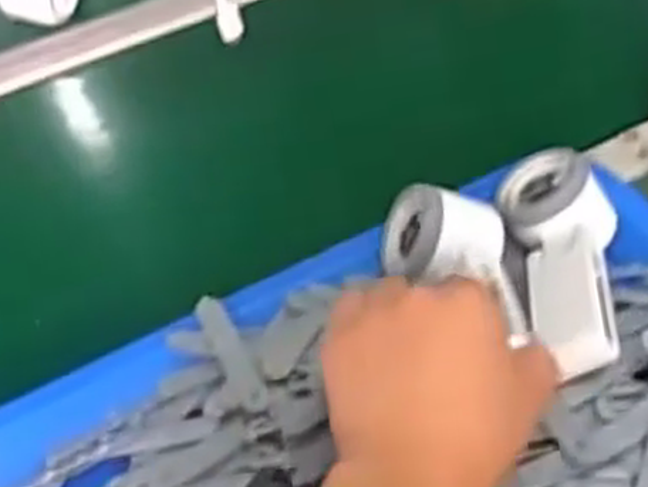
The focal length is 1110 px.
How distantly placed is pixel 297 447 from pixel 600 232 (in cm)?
23.1

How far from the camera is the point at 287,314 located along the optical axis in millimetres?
643

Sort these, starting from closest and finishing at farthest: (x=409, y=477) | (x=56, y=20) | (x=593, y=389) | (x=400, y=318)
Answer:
(x=409, y=477)
(x=400, y=318)
(x=593, y=389)
(x=56, y=20)

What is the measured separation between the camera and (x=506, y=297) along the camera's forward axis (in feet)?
1.858

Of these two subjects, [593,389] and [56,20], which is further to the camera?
[56,20]

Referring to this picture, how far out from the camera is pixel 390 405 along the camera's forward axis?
44.3 centimetres

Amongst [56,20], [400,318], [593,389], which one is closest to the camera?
[400,318]

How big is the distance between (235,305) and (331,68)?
43.8 cm

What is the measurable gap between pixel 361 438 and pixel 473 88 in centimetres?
61.0

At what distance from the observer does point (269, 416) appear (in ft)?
1.908

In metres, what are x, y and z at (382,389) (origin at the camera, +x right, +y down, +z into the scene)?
(0.024, 0.059, 0.448)

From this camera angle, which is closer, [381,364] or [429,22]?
[381,364]

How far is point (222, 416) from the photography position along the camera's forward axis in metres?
0.591

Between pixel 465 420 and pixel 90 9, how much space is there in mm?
697

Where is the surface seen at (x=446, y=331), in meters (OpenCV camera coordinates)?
(0.052, 0.037, 0.469)

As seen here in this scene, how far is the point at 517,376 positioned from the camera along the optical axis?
49.3 centimetres

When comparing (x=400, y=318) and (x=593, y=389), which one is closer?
(x=400, y=318)

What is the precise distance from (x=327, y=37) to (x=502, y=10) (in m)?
0.166

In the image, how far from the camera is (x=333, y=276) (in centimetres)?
67.7

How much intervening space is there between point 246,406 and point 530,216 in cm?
21.2

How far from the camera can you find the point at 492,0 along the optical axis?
0.967 metres

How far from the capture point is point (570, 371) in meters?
0.568

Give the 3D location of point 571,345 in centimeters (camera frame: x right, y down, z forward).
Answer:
(12.7, 5.2, 57.1)
